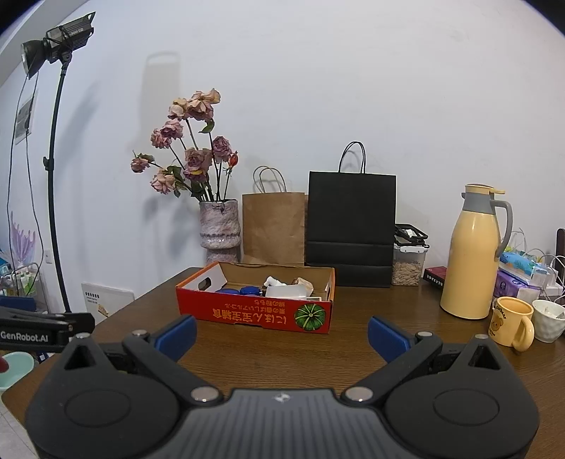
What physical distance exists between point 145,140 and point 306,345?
3.198 feet

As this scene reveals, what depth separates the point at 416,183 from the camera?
0.761m

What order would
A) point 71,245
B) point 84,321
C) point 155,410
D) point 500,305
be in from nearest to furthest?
point 155,410, point 84,321, point 500,305, point 71,245

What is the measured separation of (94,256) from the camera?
1072 millimetres

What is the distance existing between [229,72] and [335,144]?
48.0 cm

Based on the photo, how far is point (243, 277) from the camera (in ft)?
2.433

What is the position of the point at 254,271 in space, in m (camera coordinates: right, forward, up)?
(-0.081, 0.731, -0.044)

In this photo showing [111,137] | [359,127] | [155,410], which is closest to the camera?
[155,410]

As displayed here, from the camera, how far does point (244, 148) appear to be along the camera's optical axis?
83.4cm

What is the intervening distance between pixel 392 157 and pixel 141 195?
0.959 m

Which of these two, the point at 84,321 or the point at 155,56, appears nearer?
the point at 84,321

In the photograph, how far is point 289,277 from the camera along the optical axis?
2.341 feet

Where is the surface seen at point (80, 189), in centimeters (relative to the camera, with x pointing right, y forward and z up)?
(-102.3, 100.3, 33.7)

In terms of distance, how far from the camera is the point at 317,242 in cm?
74.9

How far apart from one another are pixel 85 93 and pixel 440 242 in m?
1.784

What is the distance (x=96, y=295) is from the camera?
1.116 metres

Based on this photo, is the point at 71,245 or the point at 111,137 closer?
the point at 111,137

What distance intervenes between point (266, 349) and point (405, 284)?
505mm

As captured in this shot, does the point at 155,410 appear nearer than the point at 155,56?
Yes

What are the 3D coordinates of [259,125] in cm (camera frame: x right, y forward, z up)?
(-8.2, 80.7, 43.8)

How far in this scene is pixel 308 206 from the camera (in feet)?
2.416

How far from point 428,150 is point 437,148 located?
3.9 cm

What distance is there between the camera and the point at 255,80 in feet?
2.520
